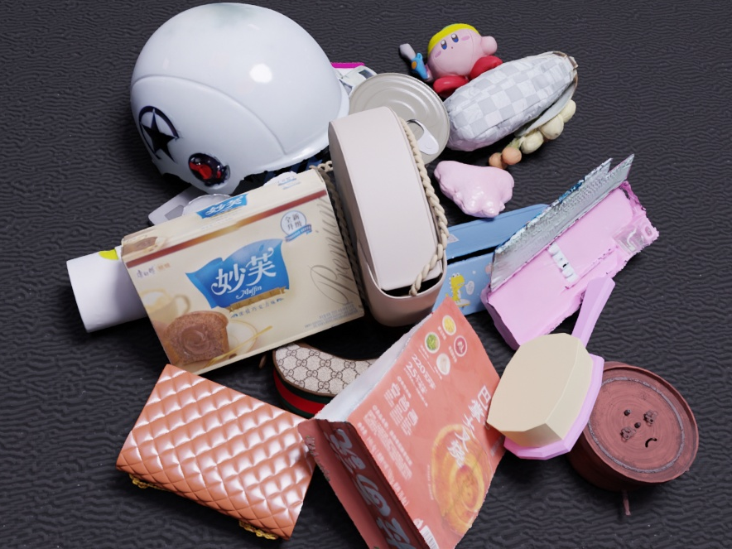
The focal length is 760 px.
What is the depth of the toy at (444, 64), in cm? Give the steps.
Edges: (422, 79), (492, 36)
True size ≈ 11.5 cm
Apparent size = √((492 - 422)² + (79 - 36)²) = 82 px
Depth = focal length × true size / apparent size = 760 × 11.5 / 82 = 106.6 cm
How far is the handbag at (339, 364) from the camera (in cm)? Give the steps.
Edges: (280, 406), (376, 321)
True size ≈ 13.6 cm
Apparent size = √((376 - 280)² + (406 - 321)²) = 128 px
Depth = focal length × true size / apparent size = 760 × 13.6 / 128 = 80.8 cm
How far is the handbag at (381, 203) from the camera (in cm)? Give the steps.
Edges: (355, 113), (420, 320)
True size ≈ 22.1 cm
Apparent size = √((420 - 355)² + (320 - 113)²) = 217 px
Depth = focal length × true size / apparent size = 760 × 22.1 / 217 = 77.4 cm
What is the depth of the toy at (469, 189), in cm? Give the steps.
Edges: (433, 173), (514, 185)
True size ≈ 10.0 cm
Apparent size = √((514 - 433)² + (185 - 173)²) = 82 px
Depth = focal length × true size / apparent size = 760 × 10.0 / 82 = 92.7 cm
